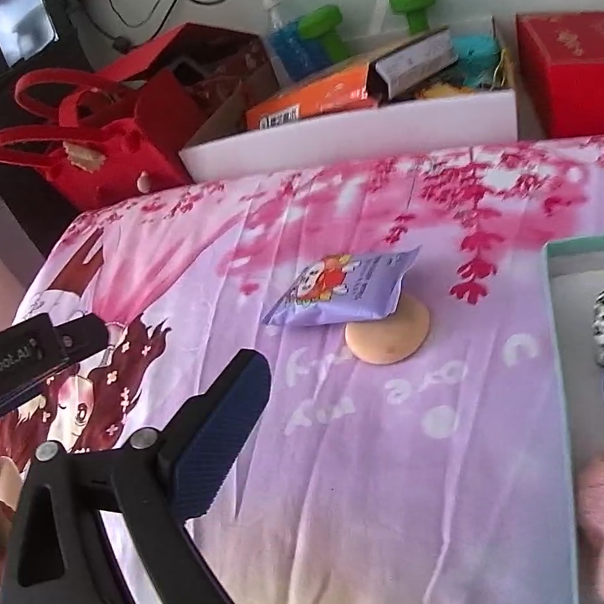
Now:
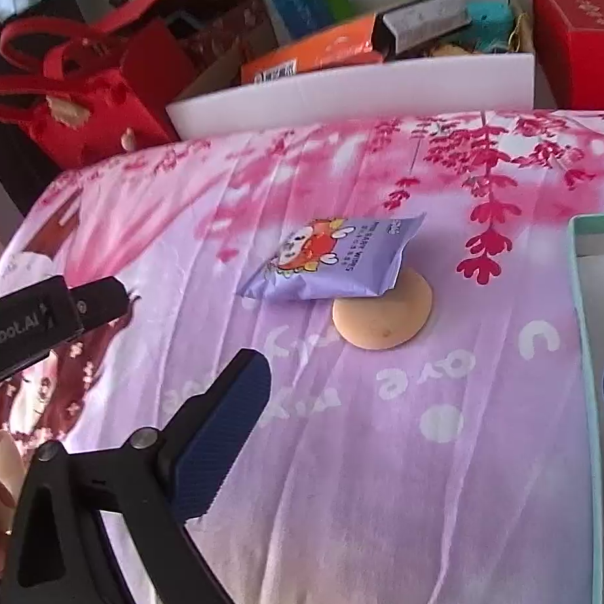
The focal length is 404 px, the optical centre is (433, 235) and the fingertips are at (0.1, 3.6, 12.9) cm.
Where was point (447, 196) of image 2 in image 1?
[439, 229]
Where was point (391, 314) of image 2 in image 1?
[394, 334]
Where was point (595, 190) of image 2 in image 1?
[571, 215]
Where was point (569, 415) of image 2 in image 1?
[547, 411]
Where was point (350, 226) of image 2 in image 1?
[357, 261]
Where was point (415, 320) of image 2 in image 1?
[415, 338]
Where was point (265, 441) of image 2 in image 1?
[292, 446]
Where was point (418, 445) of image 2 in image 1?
[421, 441]
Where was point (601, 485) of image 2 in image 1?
[571, 467]
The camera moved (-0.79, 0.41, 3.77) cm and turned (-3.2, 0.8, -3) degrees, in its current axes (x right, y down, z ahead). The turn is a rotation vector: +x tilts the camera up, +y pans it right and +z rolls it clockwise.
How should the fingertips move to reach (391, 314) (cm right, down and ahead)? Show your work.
Match in image 1: (394, 334)
Lens distortion: small
Corrected for the turn = (394, 334) rotated by (3.2, -0.8, 3) degrees = (384, 308)
Shift in x = 384 − 391 = -7 px, too small to triangulate
Estimated depth ≈ 19.5 cm
Right of the camera = (x − centre x) × depth ÷ focal length = (391 − 433) × 19.5 ÷ 404 = -2.0 cm
Down from the camera = (y − centre y) × depth ÷ focal length = (314 − 235) × 19.5 ÷ 404 = 3.8 cm
Offset = (right, down, depth) − fingertips = (-2.0, 3.8, 19.5) − (0.1, 3.6, 12.9) = (-2.1, 0.2, 6.6) cm
Would closing now pinch that exact spot? no
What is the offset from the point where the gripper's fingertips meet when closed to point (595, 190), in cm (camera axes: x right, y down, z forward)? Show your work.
Match in image 1: (571, 215)
Lens distortion: too large to triangulate
Estimated depth ≈ 25.2 cm
Right of the camera ≈ 10.7 cm
Down from the camera ≈ -3.0 cm
Offset = (right, down, depth) − fingertips = (10.7, -3.0, 25.2) − (0.1, 3.6, 12.9) = (10.6, -6.6, 12.3) cm
Would closing now pinch that exact spot? no
